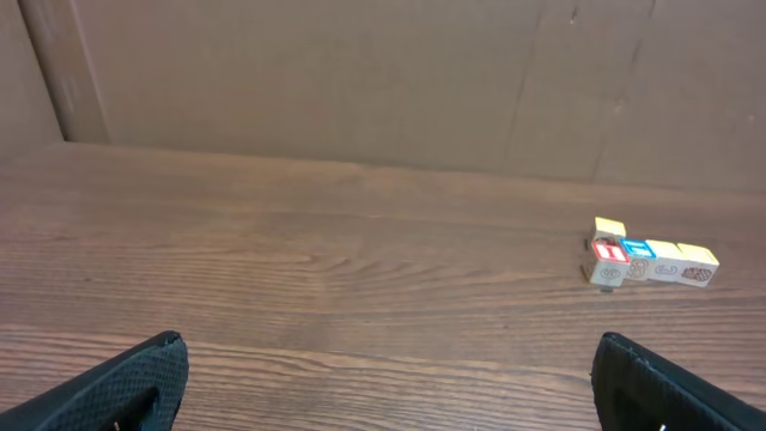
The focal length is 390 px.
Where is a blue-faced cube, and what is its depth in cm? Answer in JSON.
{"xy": [639, 252], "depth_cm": 39.1}
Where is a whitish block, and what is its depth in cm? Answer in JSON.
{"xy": [700, 269], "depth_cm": 38.9}
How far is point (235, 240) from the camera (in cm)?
41.9
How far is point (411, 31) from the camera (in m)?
0.527
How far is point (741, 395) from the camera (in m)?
0.287
